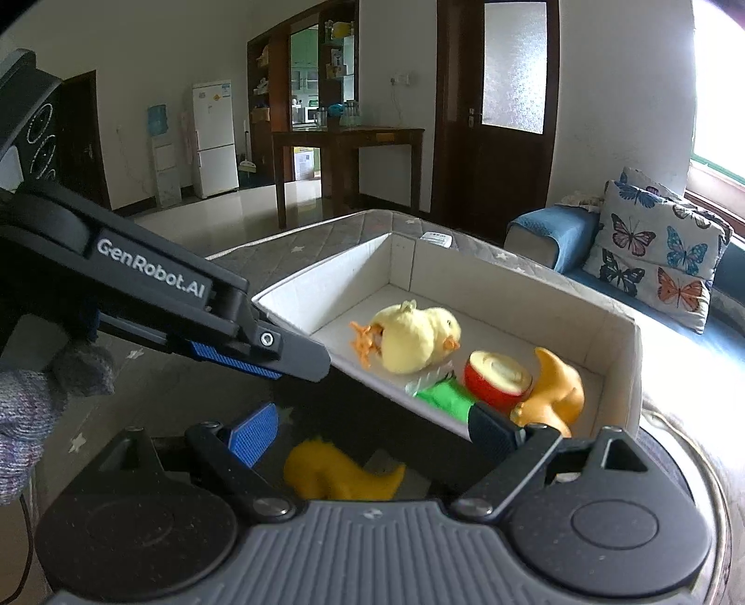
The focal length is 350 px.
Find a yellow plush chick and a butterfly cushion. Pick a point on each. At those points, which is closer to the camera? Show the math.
Yellow plush chick: pixel (409, 339), depth ≈ 26.3 cm
Butterfly cushion: pixel (655, 248), depth ≈ 103.2 cm
Comparison: 26.3 < 103.2
Closer to the camera: yellow plush chick
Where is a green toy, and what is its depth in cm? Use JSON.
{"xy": [448, 395], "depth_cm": 23.4}
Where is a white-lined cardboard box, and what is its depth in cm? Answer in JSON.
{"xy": [508, 312], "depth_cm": 32.7}
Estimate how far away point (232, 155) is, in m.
3.535
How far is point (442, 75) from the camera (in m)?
1.829
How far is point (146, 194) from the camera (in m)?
3.392
